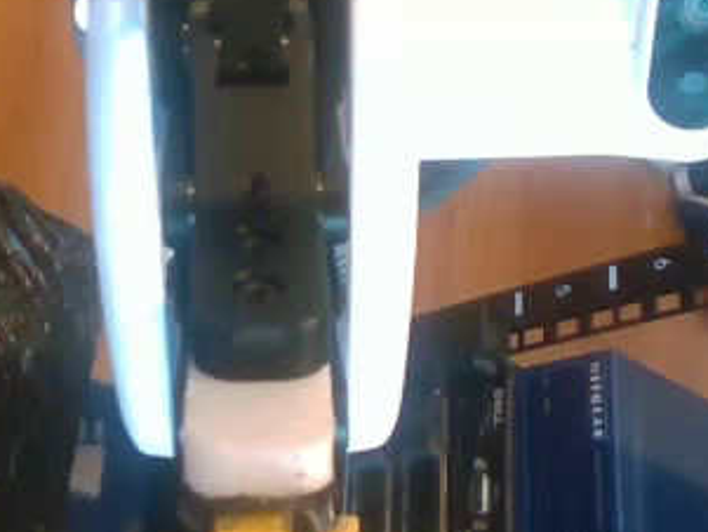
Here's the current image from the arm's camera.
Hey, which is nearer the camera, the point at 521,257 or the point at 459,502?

point at 459,502

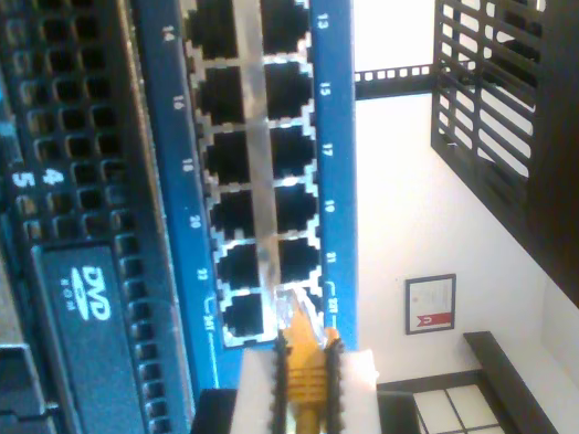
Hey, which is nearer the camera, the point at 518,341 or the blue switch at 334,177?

blue switch at 334,177

